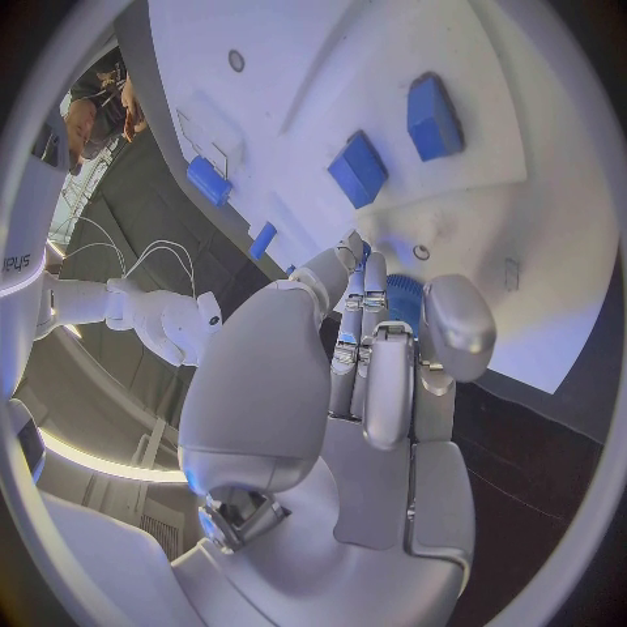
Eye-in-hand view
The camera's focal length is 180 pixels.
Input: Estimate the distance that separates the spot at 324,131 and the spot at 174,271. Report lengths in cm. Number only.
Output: 127.7
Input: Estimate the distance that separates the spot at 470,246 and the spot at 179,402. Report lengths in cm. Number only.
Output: 157.0
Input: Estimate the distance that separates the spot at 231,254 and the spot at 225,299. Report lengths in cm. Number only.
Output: 25.0
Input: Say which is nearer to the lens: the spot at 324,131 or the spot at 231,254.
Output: spot at 324,131
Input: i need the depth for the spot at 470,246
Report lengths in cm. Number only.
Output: 6.8
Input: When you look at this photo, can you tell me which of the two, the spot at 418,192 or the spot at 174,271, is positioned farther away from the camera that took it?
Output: spot at 174,271
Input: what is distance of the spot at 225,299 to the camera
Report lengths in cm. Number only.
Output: 109.7
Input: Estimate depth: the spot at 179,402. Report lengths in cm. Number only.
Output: 102.8
